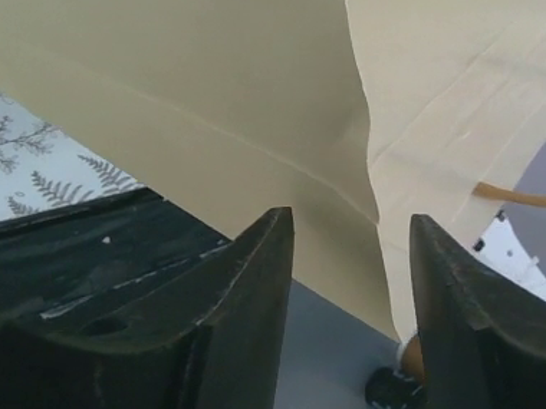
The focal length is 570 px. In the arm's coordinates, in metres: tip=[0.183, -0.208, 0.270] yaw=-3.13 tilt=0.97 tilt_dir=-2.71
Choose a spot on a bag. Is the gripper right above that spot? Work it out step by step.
Bag: pixel (322, 10)
Going straight down, the gripper lands at: (176, 140)
Gap right in the picture: about -0.021 m (measured parallel to the ground, though from here the point appears right of the landing spot)
Gap up in the picture: about 0.063 m
Picture right, in the arm's axes = (cos(yaw), sin(yaw)) = (cos(-3.13), sin(-3.13)) = (-1.000, -0.012)
Picture up, in the arm's axes = (-sin(yaw), cos(yaw)) = (0.012, -1.000)
Move = gap right * picture right + gap up * picture up = -0.021 * (-1.000, -0.012) + 0.063 * (0.012, -1.000) = (0.022, -0.063) m
Target = tip + move = (0.183, -0.208) + (0.022, -0.063) = (0.205, -0.271) m
Length of the move = sqrt(0.022^2 + (-0.063)^2) = 0.067 m
Lined up (within 0.02 m)? 0.067 >= 0.02, so no
